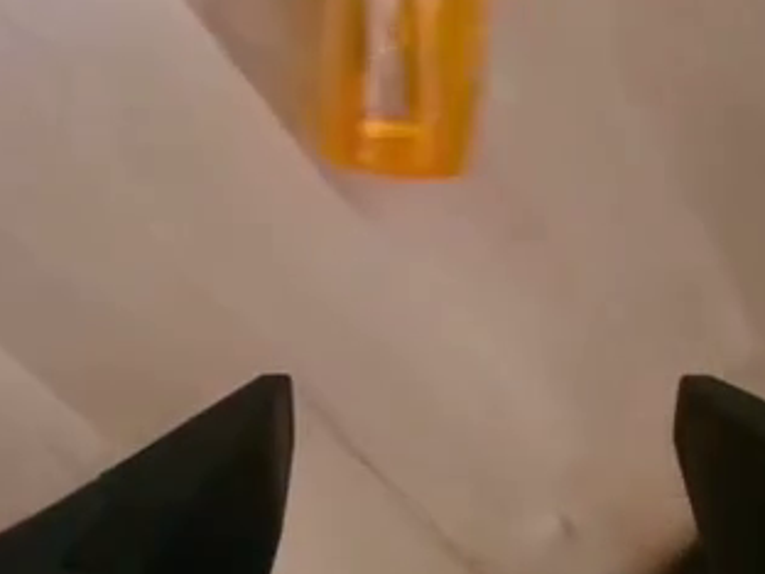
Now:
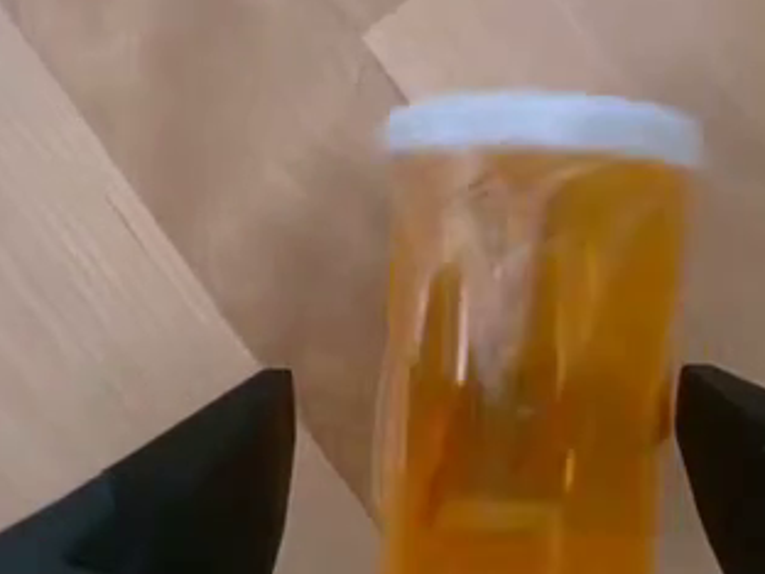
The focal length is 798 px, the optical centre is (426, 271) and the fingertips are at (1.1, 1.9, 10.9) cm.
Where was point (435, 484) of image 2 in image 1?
[357, 110]
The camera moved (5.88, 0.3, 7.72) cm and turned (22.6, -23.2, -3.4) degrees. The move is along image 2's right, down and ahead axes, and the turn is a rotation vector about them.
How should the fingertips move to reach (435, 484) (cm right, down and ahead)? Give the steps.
Same point in image 1: (357, 110)
Lens distortion: small
Without the rotation = (357, 110) rotated by (-22.6, 23.2, 3.4) degrees = (694, 440)
Disparity in x = 694 - 435 = 259 px
Pixels from centre = 694 - 426 = 268 px
Depth = (focal length · move right - pixels from centre · move ahead) / disparity = (798 · 5.88 - 268 · 7.72) / 259 = (4692.24 - 2068.96) / 259 = 2623.28 / 259 = 10.1 cm
Right of the camera = (x - centre x) · depth / focal length = (435 - 426) · 10.1 / 798 = 0.1 cm
Down from the camera = (y - centre y) · depth / focal length = (484 - 271) · 10.1 / 798 = 2.7 cm
From the fingertips = (right, down, depth) - fingertips = (0.1, 2.7, 10.1) - (1.1, 1.9, 10.9) = (-1.0, 0.8, -0.8) cm
If I closed now, would that point be between the fingertips? yes
